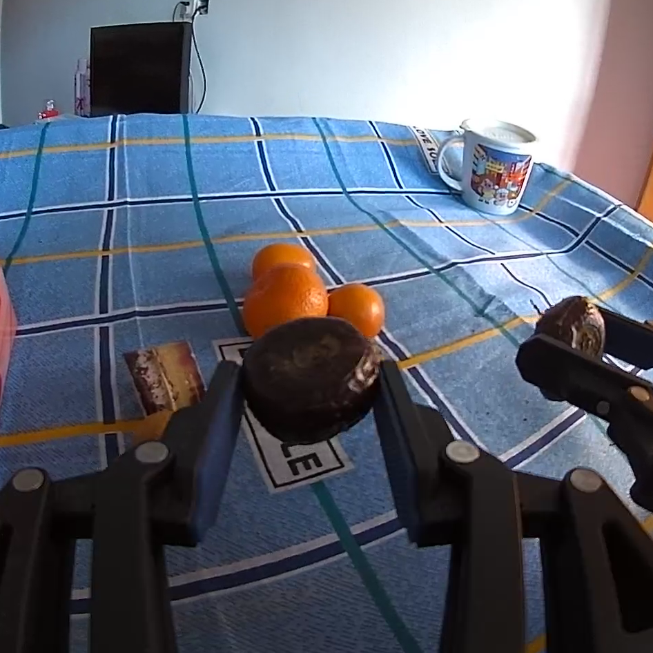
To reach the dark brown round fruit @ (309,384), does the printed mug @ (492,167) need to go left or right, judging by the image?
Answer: Left
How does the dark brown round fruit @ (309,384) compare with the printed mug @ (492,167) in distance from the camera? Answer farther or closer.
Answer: Closer
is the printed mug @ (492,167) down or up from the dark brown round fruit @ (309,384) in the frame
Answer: Up
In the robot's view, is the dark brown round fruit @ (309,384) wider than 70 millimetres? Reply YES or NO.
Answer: NO
